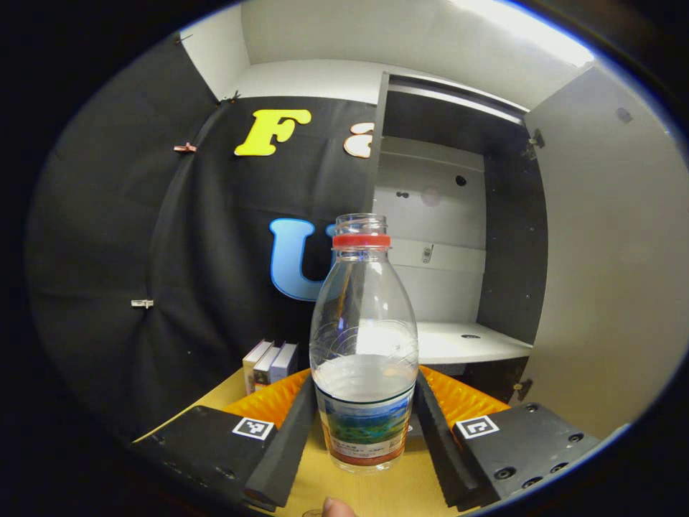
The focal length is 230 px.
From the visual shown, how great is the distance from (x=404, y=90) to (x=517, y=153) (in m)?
0.34

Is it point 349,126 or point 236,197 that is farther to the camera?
point 349,126

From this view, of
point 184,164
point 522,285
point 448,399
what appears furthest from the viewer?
point 184,164

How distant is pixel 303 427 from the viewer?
0.278 feet

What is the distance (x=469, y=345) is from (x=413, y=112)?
61.2 centimetres

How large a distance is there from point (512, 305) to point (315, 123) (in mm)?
1036

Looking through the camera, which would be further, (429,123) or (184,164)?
(184,164)

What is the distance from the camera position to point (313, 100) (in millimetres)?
866

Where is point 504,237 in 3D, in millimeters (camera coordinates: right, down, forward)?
(407, -64, 483)

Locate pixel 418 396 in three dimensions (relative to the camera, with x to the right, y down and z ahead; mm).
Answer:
(39, 88, 102)

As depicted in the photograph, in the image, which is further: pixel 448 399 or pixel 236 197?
pixel 236 197

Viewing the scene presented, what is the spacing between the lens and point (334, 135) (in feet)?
2.72

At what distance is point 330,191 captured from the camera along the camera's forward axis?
2.579 feet

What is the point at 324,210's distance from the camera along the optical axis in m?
0.78

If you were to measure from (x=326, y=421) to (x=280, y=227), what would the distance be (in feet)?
2.35

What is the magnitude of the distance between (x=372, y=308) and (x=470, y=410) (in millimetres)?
79

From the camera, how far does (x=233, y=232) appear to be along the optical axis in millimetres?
745

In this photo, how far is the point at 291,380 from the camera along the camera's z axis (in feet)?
0.39

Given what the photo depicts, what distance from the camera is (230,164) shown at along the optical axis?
0.76 metres

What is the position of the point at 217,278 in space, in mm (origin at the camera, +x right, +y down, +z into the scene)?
(-454, 77, 728)

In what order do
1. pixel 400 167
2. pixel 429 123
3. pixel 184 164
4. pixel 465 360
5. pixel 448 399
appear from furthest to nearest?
pixel 184 164 → pixel 400 167 → pixel 429 123 → pixel 465 360 → pixel 448 399

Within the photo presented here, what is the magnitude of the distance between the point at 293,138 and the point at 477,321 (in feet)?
3.27

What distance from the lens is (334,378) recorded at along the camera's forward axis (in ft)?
0.32
